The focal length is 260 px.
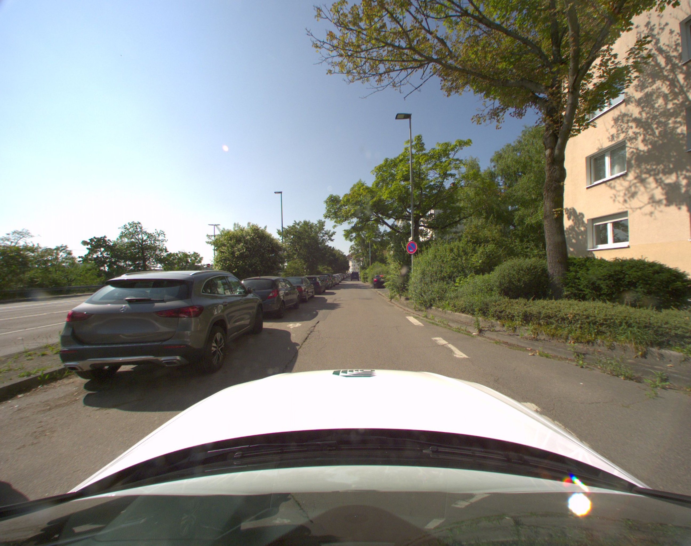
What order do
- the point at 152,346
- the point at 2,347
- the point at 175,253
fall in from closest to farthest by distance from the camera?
the point at 152,346 < the point at 2,347 < the point at 175,253

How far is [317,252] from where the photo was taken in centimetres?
3147

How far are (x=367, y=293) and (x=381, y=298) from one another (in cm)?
406

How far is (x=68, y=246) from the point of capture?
34.2m

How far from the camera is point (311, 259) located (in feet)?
96.8

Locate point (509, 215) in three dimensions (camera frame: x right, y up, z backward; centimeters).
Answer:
(1303, 451, -2111)

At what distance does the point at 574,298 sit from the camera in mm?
6280

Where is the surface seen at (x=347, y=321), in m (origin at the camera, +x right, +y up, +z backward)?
(-0.08, -1.59, -8.27)

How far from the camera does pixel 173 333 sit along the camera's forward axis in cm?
350

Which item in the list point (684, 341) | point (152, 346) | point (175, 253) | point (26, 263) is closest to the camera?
point (152, 346)

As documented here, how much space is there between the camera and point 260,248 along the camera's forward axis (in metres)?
12.8

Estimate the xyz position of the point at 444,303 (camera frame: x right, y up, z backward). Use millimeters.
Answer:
(3117, -1051, -8565)

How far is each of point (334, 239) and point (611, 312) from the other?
29675mm

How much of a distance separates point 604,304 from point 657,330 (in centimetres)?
150

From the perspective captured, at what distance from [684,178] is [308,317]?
12.9 m

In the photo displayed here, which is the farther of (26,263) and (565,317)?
(26,263)

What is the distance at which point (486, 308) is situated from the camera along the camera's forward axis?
6.78 metres

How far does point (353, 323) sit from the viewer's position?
26.3ft

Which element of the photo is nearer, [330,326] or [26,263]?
[330,326]

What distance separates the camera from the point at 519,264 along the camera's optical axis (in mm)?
6789

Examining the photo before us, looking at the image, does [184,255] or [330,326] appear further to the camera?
[184,255]

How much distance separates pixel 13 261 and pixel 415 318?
113 ft

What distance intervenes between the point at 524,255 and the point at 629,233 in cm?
647
